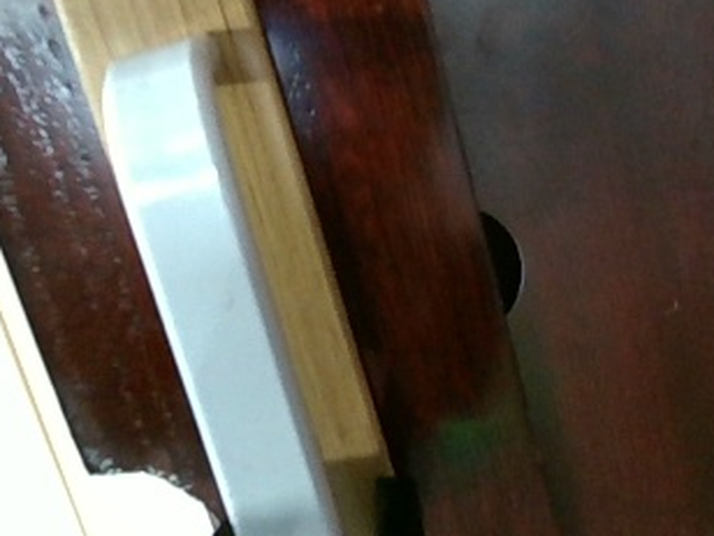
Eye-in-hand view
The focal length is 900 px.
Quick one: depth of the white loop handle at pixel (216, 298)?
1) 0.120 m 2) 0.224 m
1
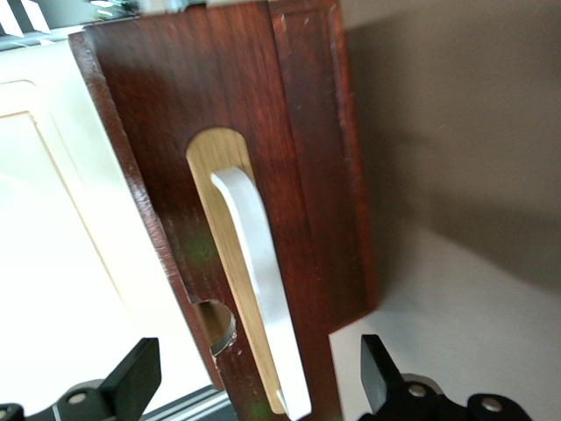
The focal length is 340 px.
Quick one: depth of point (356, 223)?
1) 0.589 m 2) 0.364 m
2
